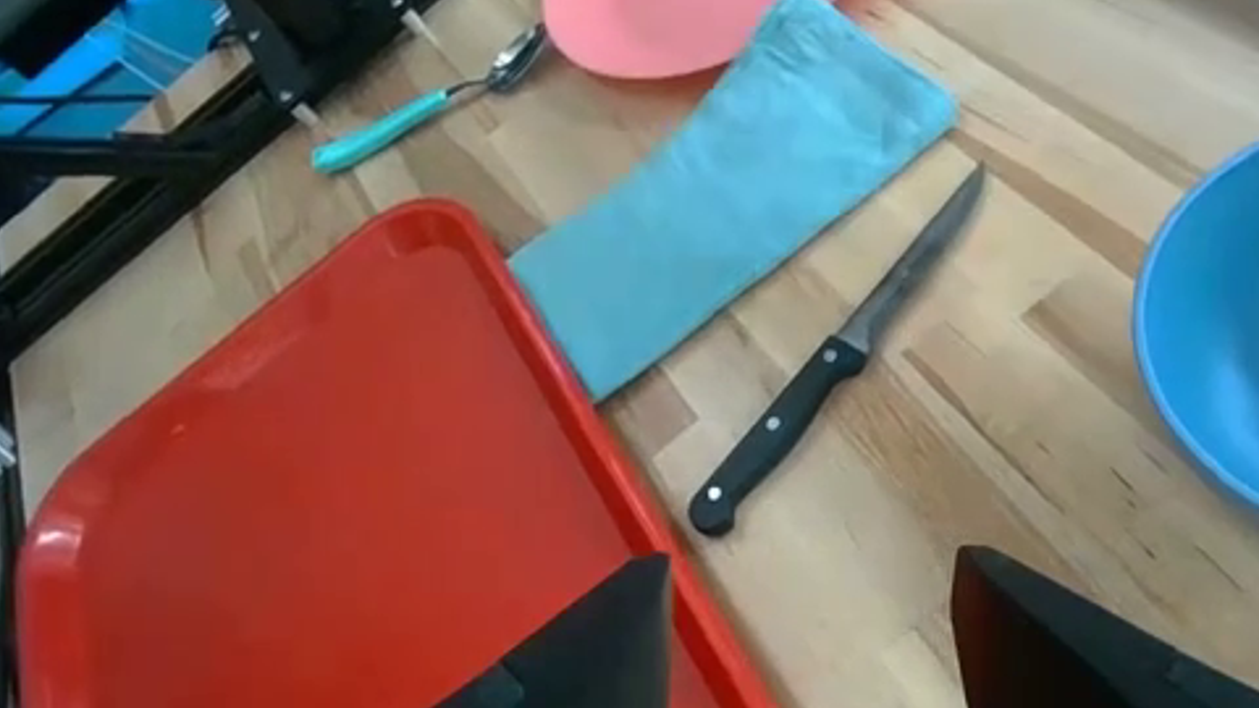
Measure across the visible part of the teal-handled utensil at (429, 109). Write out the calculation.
True size: about 18.1 cm
Edge pixels: (321, 170), (547, 43)
Size in pixels = sqrt((547 - 321)^2 + (170 - 43)^2) = 259 px
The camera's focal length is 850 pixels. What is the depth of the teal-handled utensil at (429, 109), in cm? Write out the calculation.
Depth = focal length * true size / size in pixels = 850 * 18.1 / 259 = 59.4 cm
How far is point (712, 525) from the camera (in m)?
0.362
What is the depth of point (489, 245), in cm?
47.5
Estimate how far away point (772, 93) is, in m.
0.454
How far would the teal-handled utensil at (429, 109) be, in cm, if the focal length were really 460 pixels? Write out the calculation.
Depth = focal length * true size / size in pixels = 460 * 18.1 / 259 = 32.1 cm
